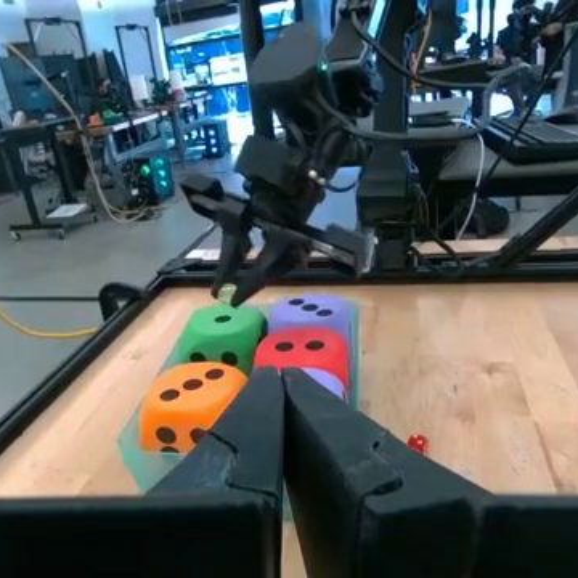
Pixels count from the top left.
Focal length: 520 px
Toward which side of the frame must the dice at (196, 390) be moved to get to the purple die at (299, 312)? Say left or right.
Right
Determine whether a 79cm forward translation of the gripper moves the fingertips beyond the point level with the purple die.
Yes
